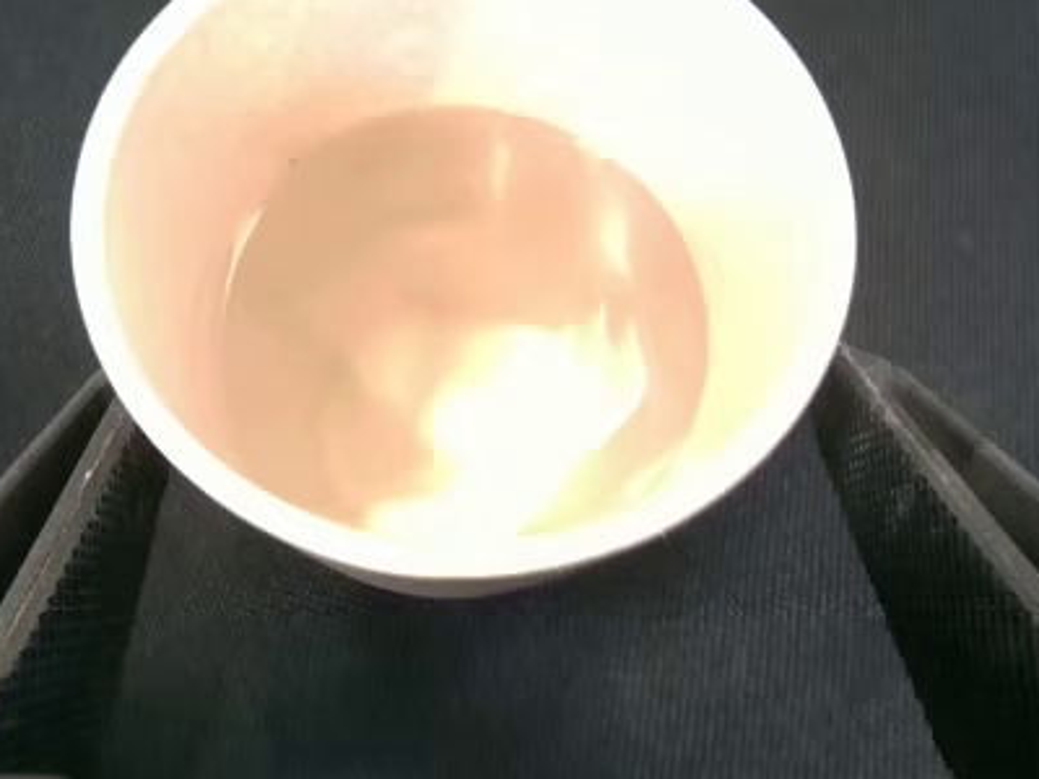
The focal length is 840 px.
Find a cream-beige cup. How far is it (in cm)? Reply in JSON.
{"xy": [603, 42], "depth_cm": 10.6}
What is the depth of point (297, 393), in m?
0.12
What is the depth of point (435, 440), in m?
0.13
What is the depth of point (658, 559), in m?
0.16
